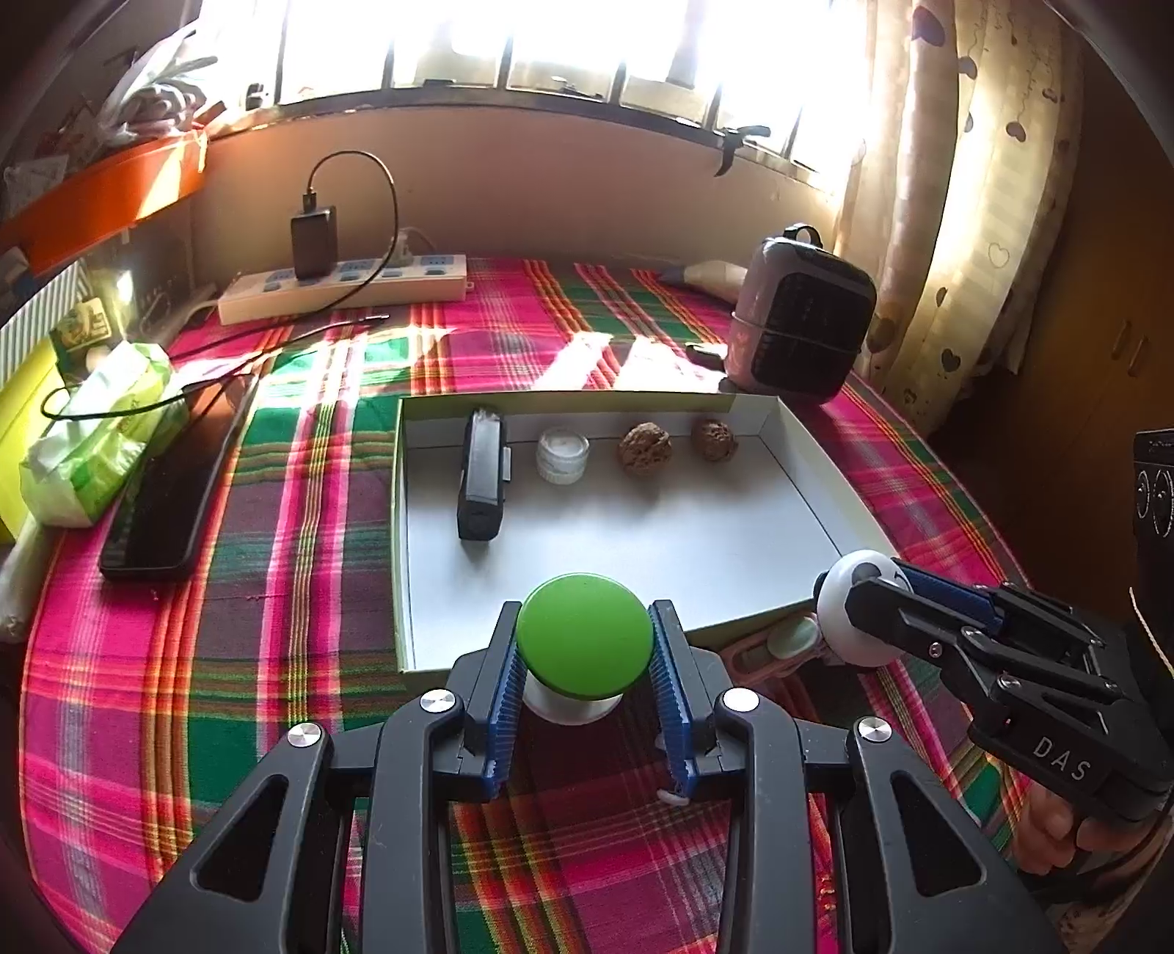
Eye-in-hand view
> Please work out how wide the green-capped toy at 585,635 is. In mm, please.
Around 31 millimetres, I'd say.
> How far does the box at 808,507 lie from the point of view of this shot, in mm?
It's about 263 millimetres away.
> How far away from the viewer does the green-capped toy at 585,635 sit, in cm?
I'd say 10.1 centimetres.
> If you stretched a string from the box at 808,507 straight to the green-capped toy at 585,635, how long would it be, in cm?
Roughly 21.6 centimetres in a straight line.
